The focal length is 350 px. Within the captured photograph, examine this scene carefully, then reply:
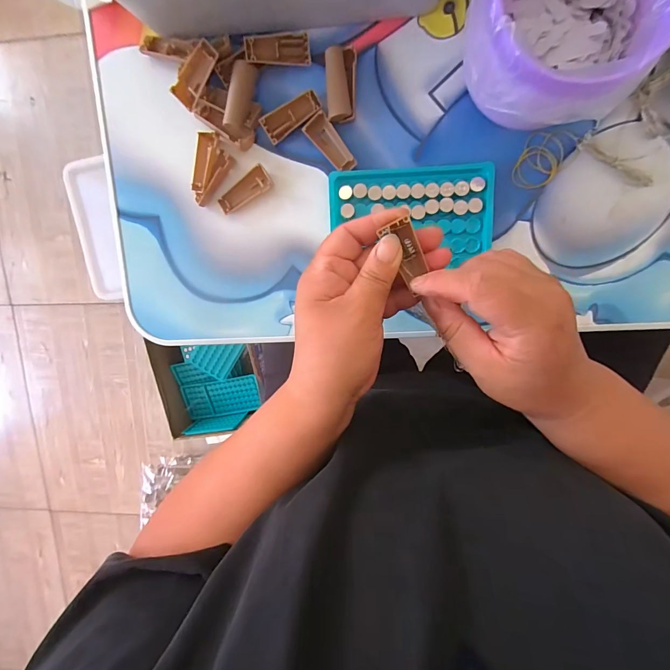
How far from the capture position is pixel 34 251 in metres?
0.88

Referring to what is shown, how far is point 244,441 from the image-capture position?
243mm

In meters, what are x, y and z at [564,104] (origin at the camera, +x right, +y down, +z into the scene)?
(0.137, -0.138, 0.210)

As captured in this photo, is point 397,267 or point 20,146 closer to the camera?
point 397,267

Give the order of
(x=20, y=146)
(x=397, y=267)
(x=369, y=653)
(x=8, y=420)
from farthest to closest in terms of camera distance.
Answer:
(x=8, y=420) → (x=20, y=146) → (x=397, y=267) → (x=369, y=653)

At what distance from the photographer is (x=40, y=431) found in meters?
0.98

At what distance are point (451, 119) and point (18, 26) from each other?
43.23 inches

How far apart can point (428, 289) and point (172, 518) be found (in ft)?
0.80

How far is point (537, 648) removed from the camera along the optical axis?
6.07 inches

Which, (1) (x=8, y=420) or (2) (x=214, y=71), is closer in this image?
(2) (x=214, y=71)

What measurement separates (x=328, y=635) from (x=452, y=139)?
33.0cm

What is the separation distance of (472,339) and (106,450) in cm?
108.3

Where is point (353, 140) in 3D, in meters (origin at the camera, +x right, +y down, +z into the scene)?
(0.015, -0.159, 0.288)

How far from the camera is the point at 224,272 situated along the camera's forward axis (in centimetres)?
31.9

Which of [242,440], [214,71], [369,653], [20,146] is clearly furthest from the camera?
[20,146]

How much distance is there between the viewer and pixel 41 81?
82.5 cm

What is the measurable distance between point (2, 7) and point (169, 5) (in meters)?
0.96

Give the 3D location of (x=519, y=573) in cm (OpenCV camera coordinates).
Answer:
(9.0, 11.7, 17.2)

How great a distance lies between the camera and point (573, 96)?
0.20 m

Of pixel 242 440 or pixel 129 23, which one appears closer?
pixel 242 440

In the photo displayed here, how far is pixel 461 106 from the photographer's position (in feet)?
0.92

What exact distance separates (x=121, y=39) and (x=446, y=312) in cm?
36.1

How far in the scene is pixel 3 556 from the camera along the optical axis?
1160 mm
